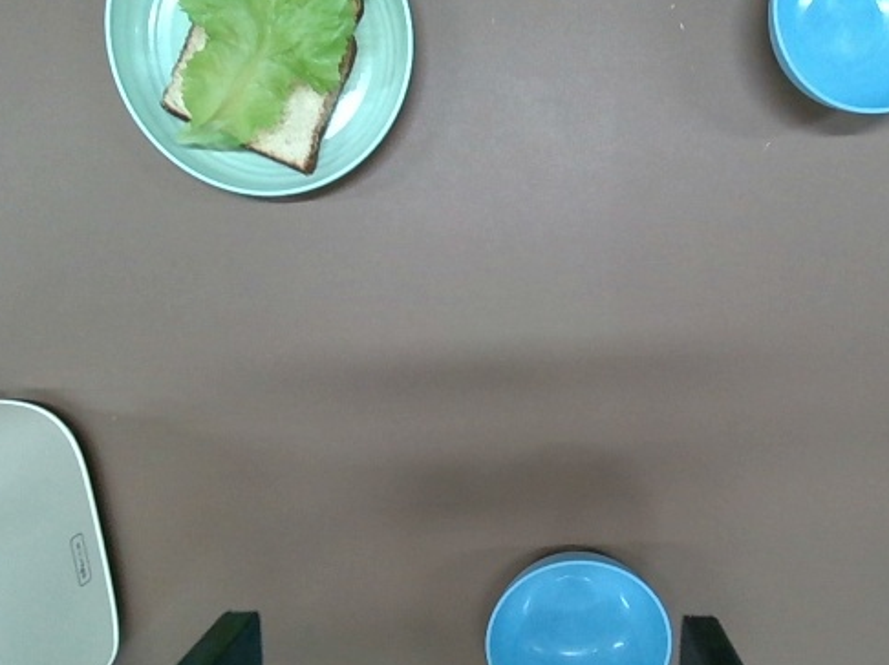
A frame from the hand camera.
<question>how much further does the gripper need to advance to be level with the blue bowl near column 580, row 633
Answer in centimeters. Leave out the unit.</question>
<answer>37.8</answer>
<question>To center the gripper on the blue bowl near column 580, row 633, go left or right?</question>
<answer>right</answer>
